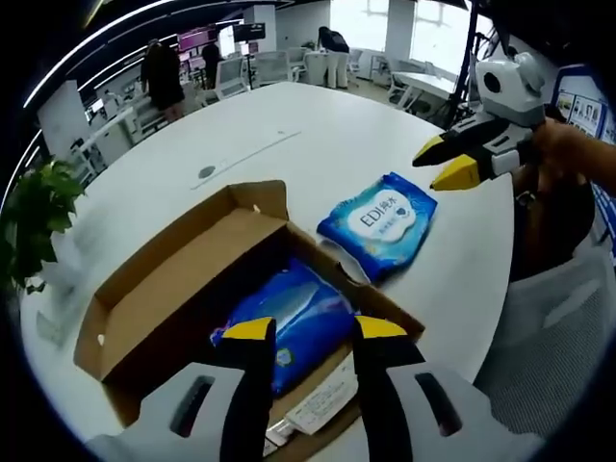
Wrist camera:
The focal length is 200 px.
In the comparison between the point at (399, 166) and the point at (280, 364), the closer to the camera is the point at (280, 364).
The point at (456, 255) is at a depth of 26.1 cm.
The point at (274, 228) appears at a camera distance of 18.5 cm.
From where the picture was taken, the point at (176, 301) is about 14.1 cm away.
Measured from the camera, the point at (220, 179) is 37.0 cm away.
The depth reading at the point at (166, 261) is 23.6 cm.
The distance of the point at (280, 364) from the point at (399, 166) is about 41.0 cm.
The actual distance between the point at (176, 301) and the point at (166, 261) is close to 13.5 cm.
